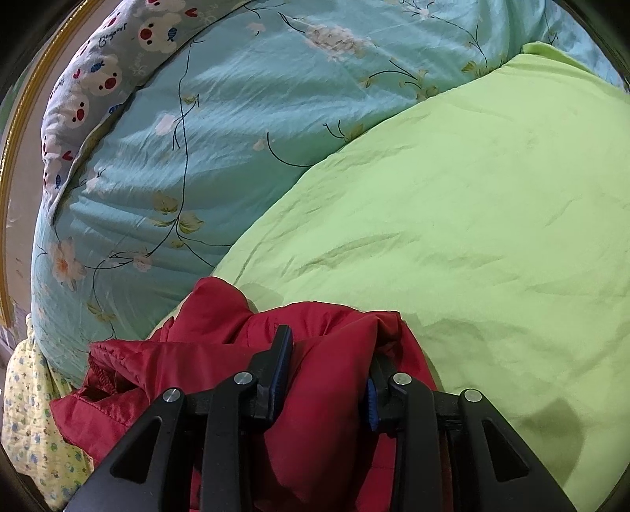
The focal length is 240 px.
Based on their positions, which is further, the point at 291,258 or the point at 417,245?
the point at 291,258

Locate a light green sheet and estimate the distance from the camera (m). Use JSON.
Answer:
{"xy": [491, 236], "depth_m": 0.124}

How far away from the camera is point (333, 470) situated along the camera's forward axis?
61mm

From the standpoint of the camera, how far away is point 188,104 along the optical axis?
0.698 ft

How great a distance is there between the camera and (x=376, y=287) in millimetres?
166

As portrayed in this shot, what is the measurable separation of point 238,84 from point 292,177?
5.55 inches

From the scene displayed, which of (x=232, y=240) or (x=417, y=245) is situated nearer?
(x=417, y=245)

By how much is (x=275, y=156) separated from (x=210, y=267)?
17.7 cm

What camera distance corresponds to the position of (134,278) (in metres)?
0.292

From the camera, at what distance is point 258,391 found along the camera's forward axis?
0.246 feet

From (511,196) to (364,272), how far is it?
0.414ft

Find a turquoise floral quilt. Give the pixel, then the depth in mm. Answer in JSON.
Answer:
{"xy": [236, 117], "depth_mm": 229}

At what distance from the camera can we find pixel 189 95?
20.9 cm

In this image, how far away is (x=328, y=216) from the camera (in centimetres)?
22.7

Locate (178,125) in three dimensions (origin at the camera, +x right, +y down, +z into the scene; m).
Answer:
(-0.170, -0.174, 0.219)

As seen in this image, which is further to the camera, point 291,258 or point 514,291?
point 291,258

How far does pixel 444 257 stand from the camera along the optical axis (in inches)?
5.51

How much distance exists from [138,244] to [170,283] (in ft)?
0.262

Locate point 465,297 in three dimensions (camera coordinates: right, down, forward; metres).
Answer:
(0.084, 0.016, 0.121)
